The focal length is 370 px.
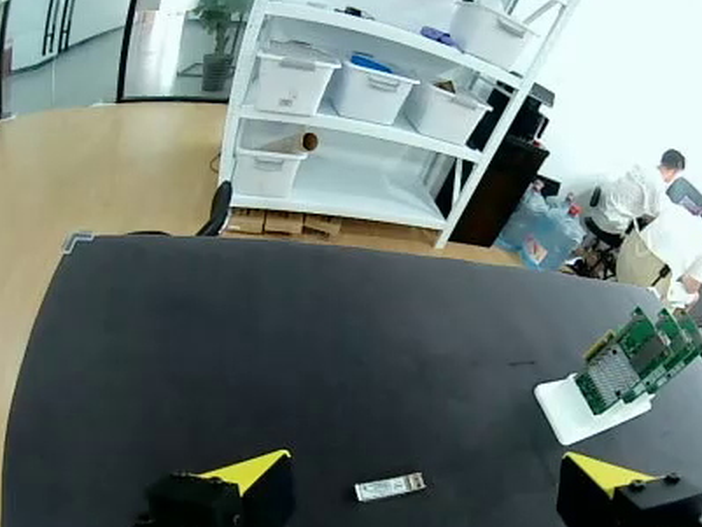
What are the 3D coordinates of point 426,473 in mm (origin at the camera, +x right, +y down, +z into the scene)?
(57, 172, 262)

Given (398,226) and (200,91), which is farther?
(200,91)

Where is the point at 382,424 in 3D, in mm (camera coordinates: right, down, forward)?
(24, 136, 292)

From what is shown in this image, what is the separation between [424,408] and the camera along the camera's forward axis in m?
0.314

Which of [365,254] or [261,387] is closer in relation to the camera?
[261,387]

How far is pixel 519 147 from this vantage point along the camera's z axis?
169.6 centimetres

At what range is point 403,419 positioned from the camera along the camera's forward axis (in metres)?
0.300

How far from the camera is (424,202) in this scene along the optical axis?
1.952 m

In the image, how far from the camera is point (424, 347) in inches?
14.73

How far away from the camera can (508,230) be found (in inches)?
84.61

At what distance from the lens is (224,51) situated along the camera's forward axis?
2.697 m

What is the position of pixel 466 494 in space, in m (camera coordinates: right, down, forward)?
(0.091, 0.192, 0.252)

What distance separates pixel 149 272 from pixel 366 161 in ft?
5.823

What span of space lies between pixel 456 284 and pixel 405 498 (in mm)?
297

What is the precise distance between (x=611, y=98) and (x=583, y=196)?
0.869m

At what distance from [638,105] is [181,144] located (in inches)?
124.13

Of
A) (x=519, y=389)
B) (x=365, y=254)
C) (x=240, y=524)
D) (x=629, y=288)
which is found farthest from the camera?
(x=629, y=288)

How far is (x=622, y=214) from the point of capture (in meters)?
1.969

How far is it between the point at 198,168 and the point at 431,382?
6.395 feet

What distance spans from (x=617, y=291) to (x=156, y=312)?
81.8 centimetres

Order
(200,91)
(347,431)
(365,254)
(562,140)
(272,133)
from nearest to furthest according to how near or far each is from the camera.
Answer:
(347,431) < (365,254) < (272,133) < (562,140) < (200,91)

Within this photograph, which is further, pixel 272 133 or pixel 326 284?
pixel 272 133

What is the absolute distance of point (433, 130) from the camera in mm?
1496
